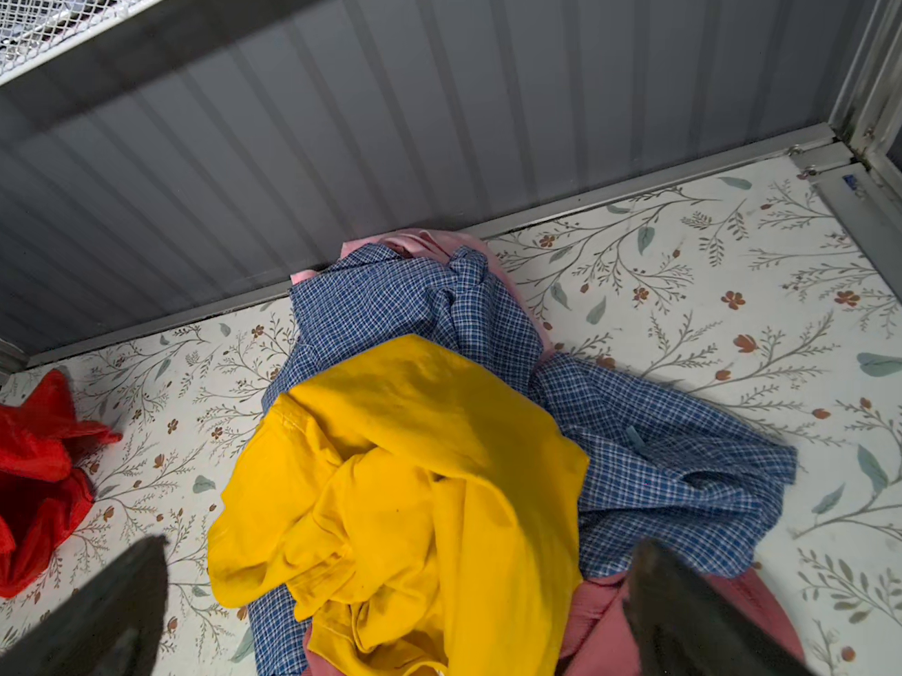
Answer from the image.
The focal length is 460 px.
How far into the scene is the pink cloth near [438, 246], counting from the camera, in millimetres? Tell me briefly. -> From the viewpoint of this photo, the pink cloth near [438, 246] is 471 mm away.
